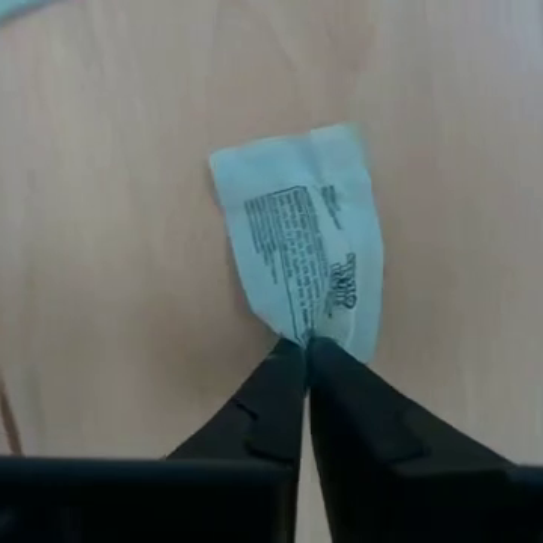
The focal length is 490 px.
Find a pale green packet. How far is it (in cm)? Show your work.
Position in the image: (293, 186)
Endpoints: (238, 267), (380, 235)
Size in the image = √((380 − 238)² + (267 − 235)²) = 146 px
Physical size ≈ 3.4 cm
Depth = focal length × physical size / size in the image = 490 × 3.4 / 146 = 11.4 cm
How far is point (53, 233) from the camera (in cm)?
10.7
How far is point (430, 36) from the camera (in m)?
0.110
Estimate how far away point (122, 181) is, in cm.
10.7
